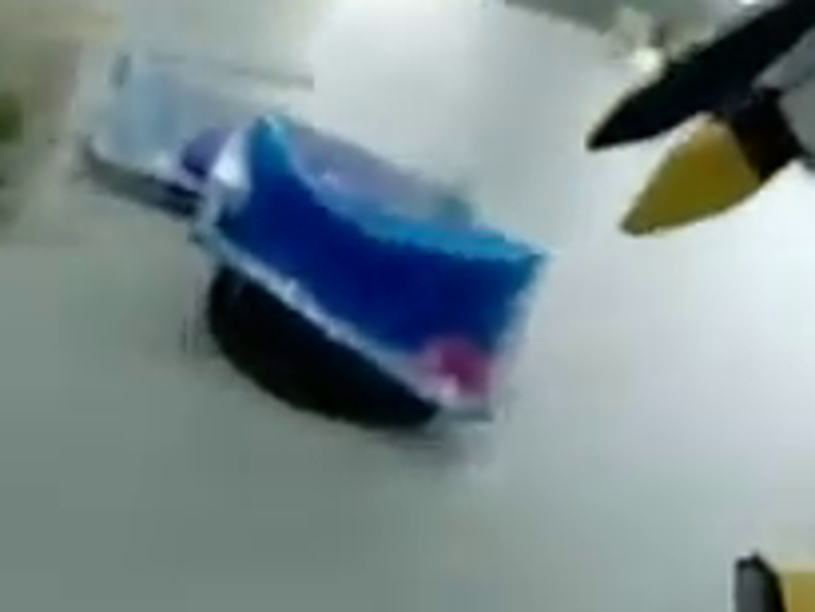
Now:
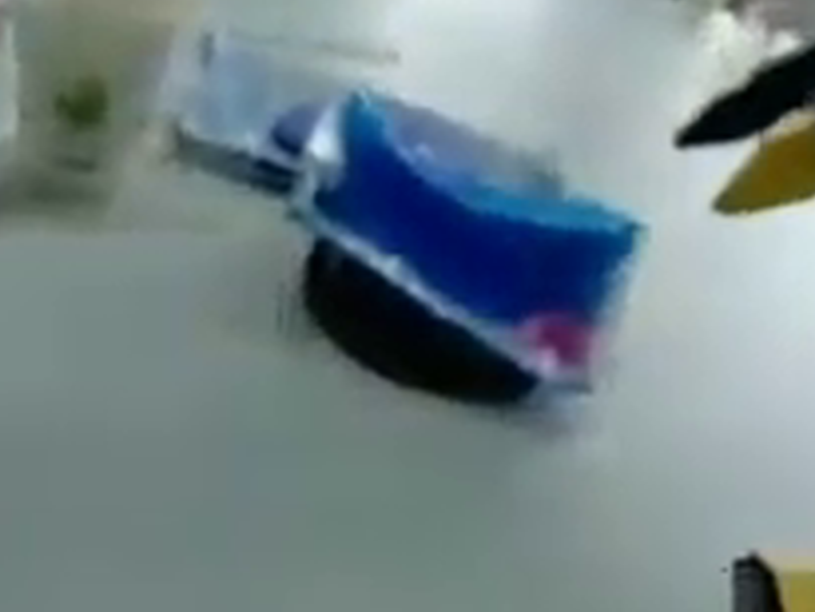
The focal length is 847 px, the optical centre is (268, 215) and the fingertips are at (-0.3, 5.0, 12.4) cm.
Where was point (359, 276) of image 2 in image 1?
[260, 300]
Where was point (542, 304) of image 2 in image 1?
[442, 331]
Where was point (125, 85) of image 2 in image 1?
[36, 103]
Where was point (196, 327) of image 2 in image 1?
[104, 346]
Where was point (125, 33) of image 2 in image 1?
[39, 51]
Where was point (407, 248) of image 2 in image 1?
[307, 273]
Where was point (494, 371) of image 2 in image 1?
[391, 398]
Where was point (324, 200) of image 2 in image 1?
[227, 224]
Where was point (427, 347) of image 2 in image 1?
[324, 372]
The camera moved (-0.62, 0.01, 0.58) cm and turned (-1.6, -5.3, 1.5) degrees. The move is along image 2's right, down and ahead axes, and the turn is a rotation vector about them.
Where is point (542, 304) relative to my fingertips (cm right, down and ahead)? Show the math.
In image 1: (442, 331)
Lens distortion: too large to triangulate
Depth ≈ 30.7 cm
Right of the camera ≈ 10.4 cm
Down from the camera ≈ 3.3 cm
From the fingertips = (right, down, depth) - fingertips = (10.4, 3.3, 30.7) - (-0.3, 5.0, 12.4) = (10.7, -1.7, 18.3) cm
Is that point where the fingertips would close? no
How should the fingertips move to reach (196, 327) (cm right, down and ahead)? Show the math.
In image 1: (104, 346)
Lens distortion: too large to triangulate
Depth ≈ 29.4 cm
Right of the camera = (x - centre x) · depth / focal length = (196 - 268) · 29.4 / 847 = -2.5 cm
Down from the camera = (y - centre y) · depth / focal length = (327 - 215) · 29.4 / 847 = 3.9 cm
From the fingertips = (right, down, depth) - fingertips = (-2.5, 3.9, 29.4) - (-0.3, 5.0, 12.4) = (-2.2, -1.1, 17.0) cm
Is that point where the fingertips would close? no
